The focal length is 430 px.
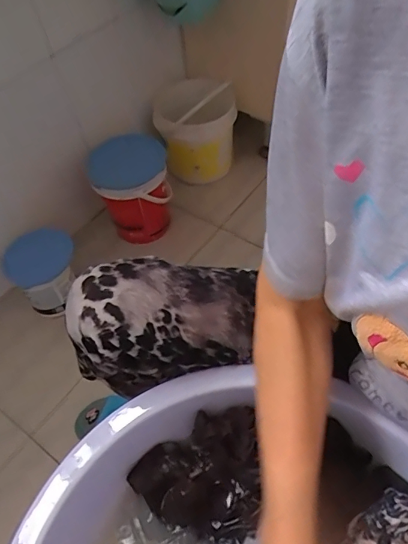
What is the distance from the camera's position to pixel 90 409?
797 millimetres

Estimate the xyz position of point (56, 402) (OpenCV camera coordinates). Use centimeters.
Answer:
(-28.8, 25.5, 84.7)

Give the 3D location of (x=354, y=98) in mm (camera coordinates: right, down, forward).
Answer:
(77, -89, 221)

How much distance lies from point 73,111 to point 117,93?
184 millimetres

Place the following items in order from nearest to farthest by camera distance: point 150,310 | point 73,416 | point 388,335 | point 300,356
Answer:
point 388,335 < point 300,356 < point 150,310 < point 73,416

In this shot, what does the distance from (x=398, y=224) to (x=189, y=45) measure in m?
0.99

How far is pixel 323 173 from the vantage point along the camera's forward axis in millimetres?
263

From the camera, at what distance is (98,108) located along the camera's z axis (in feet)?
3.65

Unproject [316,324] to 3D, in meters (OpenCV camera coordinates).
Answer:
(0.096, 0.045, 0.369)

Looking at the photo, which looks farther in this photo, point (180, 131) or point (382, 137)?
point (180, 131)

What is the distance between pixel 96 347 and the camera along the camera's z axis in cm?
41.5

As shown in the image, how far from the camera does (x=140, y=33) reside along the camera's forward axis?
3.759 ft

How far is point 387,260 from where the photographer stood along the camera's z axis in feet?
0.82

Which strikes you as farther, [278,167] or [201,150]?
[201,150]

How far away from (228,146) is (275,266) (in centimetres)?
84.4

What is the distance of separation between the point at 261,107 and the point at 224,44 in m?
0.18

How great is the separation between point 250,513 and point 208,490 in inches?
2.00

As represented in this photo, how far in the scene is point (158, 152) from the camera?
1.11 m

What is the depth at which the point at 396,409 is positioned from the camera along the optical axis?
0.39 m

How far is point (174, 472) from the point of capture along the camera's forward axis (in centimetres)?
46.0

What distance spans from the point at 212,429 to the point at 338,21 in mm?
378

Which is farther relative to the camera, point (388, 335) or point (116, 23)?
point (116, 23)

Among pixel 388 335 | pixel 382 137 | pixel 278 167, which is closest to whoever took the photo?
pixel 382 137
